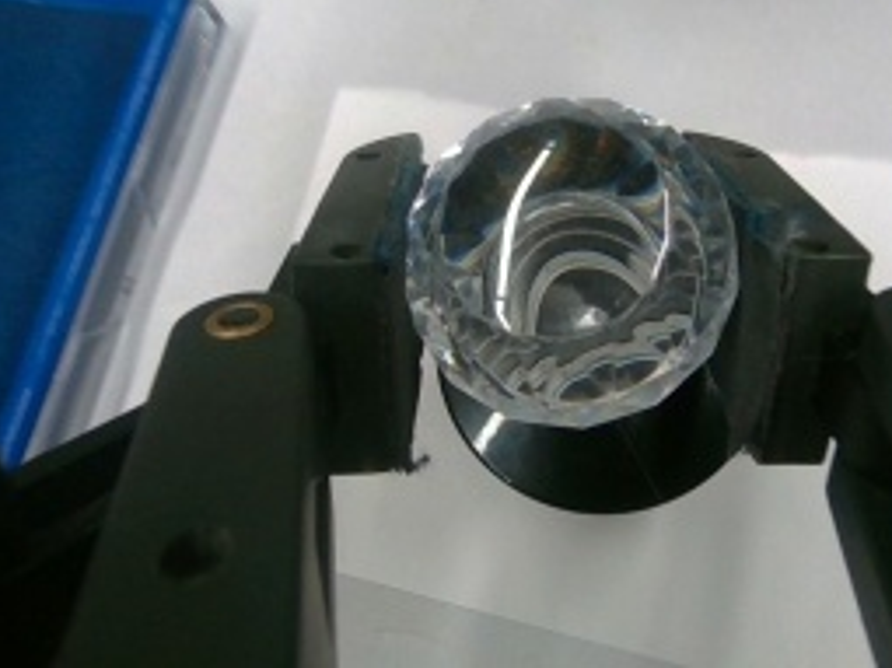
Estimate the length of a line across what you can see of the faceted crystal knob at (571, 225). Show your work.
Real size ~ 4.1 cm
Opposite edges: (571, 103), (571, 428)
Apparent size = 428 - 103 = 325 px
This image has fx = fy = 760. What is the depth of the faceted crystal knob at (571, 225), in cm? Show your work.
Depth = focal length * real size / apparent size = 760 * 4.1 / 325 = 9.6 cm
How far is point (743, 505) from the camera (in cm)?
14.8
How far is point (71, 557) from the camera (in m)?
0.066
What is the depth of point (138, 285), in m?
0.174
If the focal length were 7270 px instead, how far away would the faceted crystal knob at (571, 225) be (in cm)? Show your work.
Depth = focal length * real size / apparent size = 7270 * 4.1 / 325 = 91.7 cm
